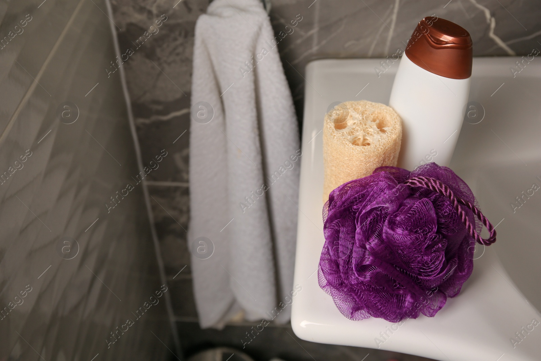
Tell me the distance from the camera to the purple hanging cord. In inches, please. Digits only.
13.7
What is the depth value of the loofah sponge in inches? Digits only.
15.1
Between the white plastic bottle and the spot at pixel <305, 214>, which is further from where the shot was taken?
spot at pixel <305, 214>
Calculate the distance from the loofah sponge near <358, 141> to the copper bottle cap near <441, 48>. In inches, please. Digits only.
3.6
